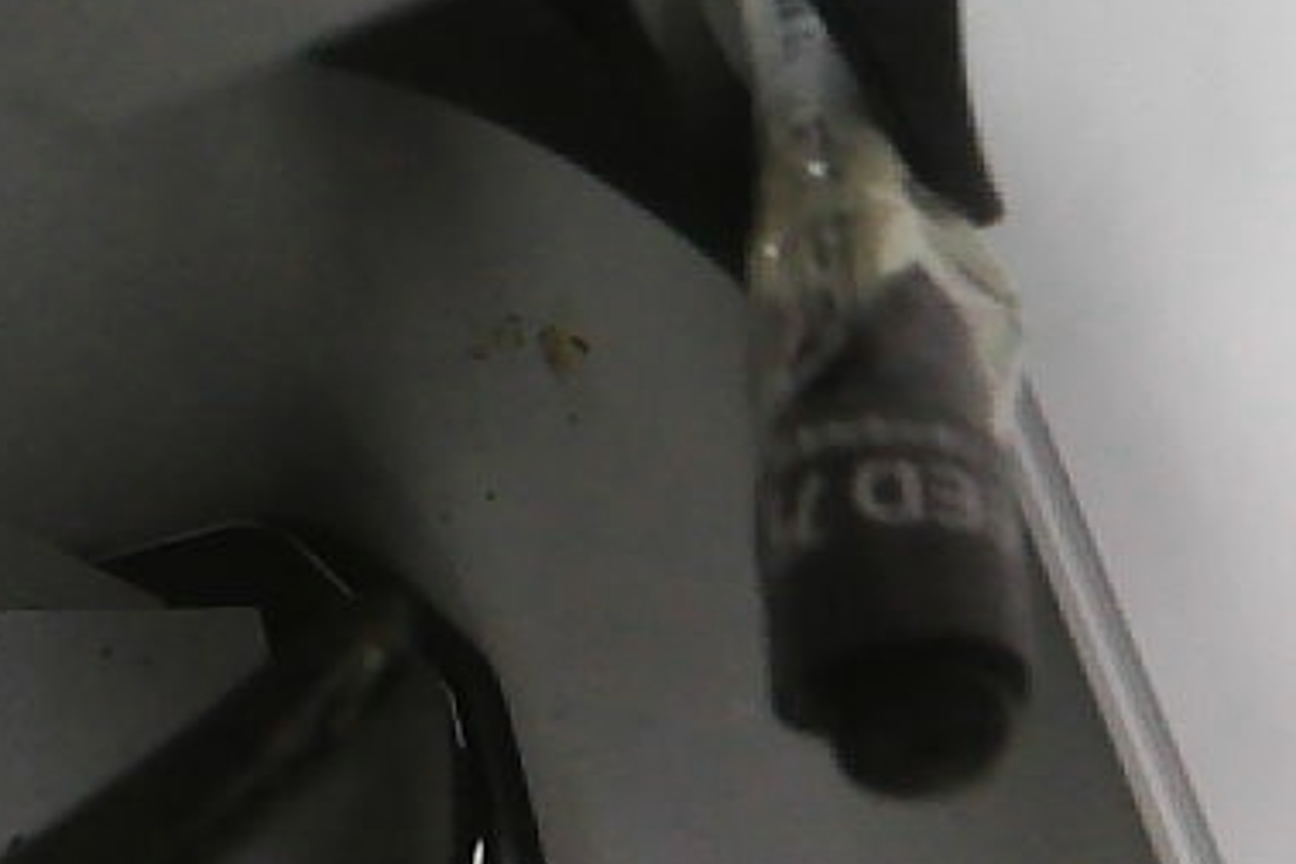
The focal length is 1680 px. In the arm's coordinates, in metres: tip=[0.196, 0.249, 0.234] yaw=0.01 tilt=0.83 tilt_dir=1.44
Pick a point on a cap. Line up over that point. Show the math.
Cap: at (927, 728)
Spot straight below the gripper: (940, 710)
Gap right in the image ≈ -0.001 m
Gap up in the image ≈ -0.001 m
Image right, in the arm's axes = (cos(yaw), sin(yaw)) = (cos(0.01), sin(0.01)) = (1.000, 0.010)
Image up, in the arm's axes = (-sin(yaw), cos(yaw)) = (-0.010, 1.000)
Move = gap right · image right + gap up · image up = -0.001 · (1.000, 0.010) + (-0.001) · (-0.010, 1.000) = (-0.001, -0.001) m
New position = tip + move = (0.196, 0.249) + (-0.001, -0.001) = (0.195, 0.248) m
Length of the move = √((-0.001)² + (-0.001)²) = 0.001 m
Lined up to begin with (within 0.02 m)? 0.001 < 0.02, so yes
